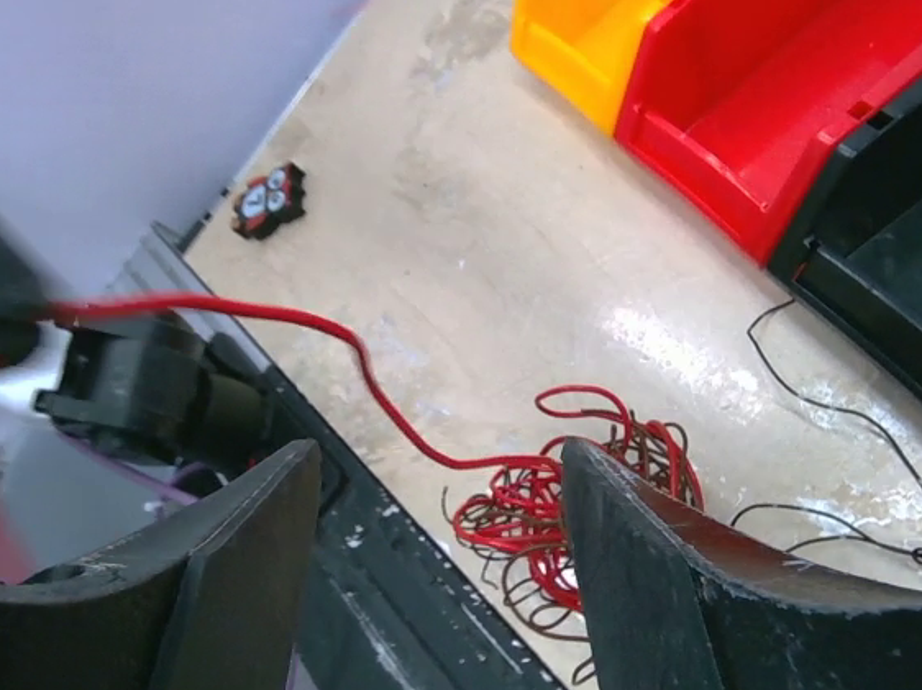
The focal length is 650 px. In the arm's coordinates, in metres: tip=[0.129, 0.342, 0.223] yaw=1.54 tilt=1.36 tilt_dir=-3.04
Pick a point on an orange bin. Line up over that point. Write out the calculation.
Orange bin: at (581, 23)
Spot straight below the gripper: (666, 572)
Offset right in the image ≈ 0.004 m
Offset up in the image ≈ 0.349 m
Image right, in the arm's axes = (cos(yaw), sin(yaw)) = (cos(1.54), sin(1.54)) = (0.031, 1.000)
Image up, in the arm's axes = (-sin(yaw), cos(yaw)) = (-1.000, 0.031)
Move = offset right × image right + offset up × image up = 0.004 × (0.031, 1.000) + 0.349 × (-1.000, 0.031) = (-0.349, 0.015) m
Goal = tip + move = (0.129, 0.342) + (-0.349, 0.015) = (-0.220, 0.357) m
Length of the move = √((-0.349)² + 0.015²) = 0.349 m
Lined up already (within 0.02 m)? 0.349 ≥ 0.02, so no
